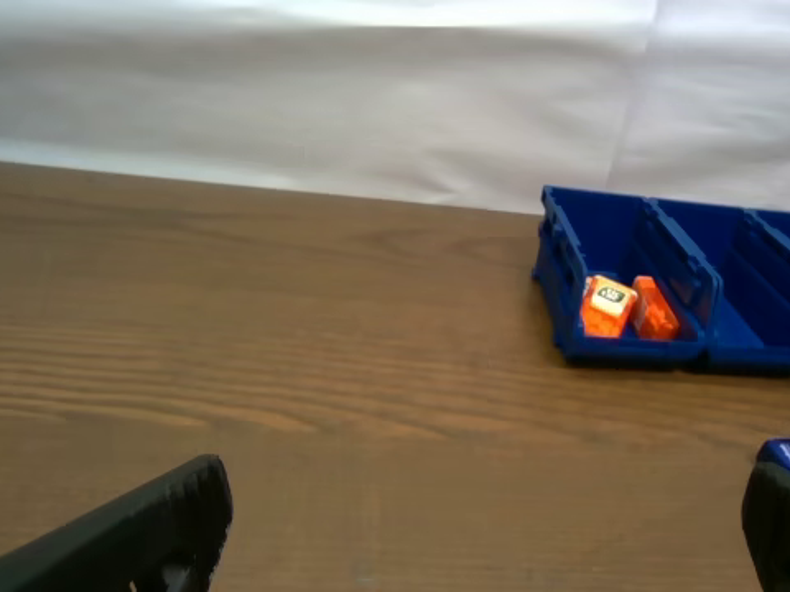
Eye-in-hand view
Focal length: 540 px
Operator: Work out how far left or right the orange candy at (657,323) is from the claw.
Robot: Roughly 11.6 cm right.
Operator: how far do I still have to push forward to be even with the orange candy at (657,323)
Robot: 28.1 cm.
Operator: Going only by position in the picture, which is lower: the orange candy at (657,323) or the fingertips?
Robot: The fingertips are lower in the picture.
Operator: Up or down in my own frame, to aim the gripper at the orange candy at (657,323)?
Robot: It's down in the gripper's frame.
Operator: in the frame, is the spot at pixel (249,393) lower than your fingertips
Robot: No.
